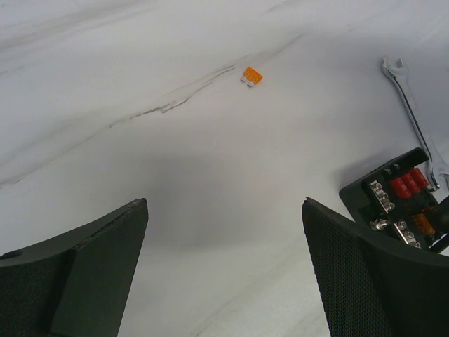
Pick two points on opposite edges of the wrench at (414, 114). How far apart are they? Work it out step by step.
True size: about 14.2 cm
Opposite edges: (393, 65), (440, 176)
Size in pixels = sqrt((440 - 393)^2 + (176 - 65)^2) = 121 px
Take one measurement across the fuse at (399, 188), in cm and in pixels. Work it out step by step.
True size: about 1.8 cm
Opposite edges: (394, 180), (406, 198)
Size in pixels = sqrt((406 - 394)^2 + (198 - 180)^2) = 22 px
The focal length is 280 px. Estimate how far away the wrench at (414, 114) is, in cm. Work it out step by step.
Distance = focal length * true size / size in pixels = 280 * 14.2 / 121 = 32.9 cm
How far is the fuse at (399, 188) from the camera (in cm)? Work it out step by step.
Distance = focal length * true size / size in pixels = 280 * 1.8 / 22 = 22.9 cm
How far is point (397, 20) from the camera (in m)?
0.364
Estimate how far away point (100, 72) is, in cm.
25.8
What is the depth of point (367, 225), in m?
0.246
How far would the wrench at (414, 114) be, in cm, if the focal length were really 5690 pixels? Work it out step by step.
Distance = focal length * true size / size in pixels = 5690 * 14.2 / 121 = 667.8 cm
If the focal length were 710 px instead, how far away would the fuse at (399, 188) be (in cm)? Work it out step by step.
Distance = focal length * true size / size in pixels = 710 * 1.8 / 22 = 58.1 cm
